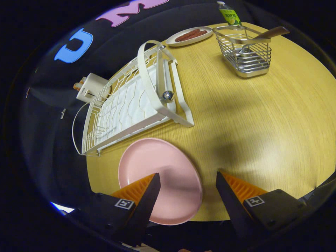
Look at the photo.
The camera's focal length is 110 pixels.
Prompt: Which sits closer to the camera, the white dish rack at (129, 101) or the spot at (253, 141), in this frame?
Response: The spot at (253, 141)

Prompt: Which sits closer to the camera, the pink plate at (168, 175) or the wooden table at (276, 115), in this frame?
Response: The wooden table

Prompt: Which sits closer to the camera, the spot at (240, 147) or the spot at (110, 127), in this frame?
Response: The spot at (240, 147)

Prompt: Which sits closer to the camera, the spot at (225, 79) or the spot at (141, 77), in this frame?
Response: The spot at (141, 77)

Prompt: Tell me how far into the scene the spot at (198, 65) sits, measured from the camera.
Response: 236 mm

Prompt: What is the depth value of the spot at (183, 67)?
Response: 264 mm

